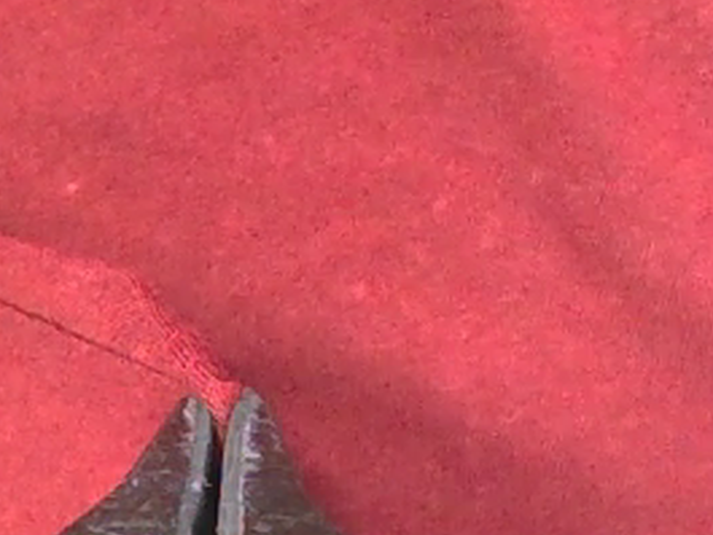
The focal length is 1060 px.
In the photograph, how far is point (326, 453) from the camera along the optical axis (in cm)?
20.4

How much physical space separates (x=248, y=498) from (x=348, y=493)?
0.103m

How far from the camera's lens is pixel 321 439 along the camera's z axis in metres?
0.204

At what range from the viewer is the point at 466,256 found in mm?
200

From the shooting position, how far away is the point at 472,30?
194 mm

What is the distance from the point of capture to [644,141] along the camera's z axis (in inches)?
7.72

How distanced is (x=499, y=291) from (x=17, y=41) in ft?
0.336

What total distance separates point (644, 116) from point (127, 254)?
98 millimetres

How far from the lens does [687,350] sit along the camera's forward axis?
0.656ft

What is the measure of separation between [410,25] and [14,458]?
11.1 cm

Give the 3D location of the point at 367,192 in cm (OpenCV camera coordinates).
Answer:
(0.2, -1.4, 19.8)

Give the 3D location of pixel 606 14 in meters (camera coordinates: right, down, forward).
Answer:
(0.044, -0.045, 0.194)

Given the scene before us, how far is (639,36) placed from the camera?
194 mm

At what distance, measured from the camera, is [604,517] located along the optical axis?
0.670 feet

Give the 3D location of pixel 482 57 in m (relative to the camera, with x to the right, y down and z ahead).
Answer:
(0.022, -0.038, 0.195)

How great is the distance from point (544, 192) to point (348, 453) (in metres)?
0.061

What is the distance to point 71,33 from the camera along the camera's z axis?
7.73 inches
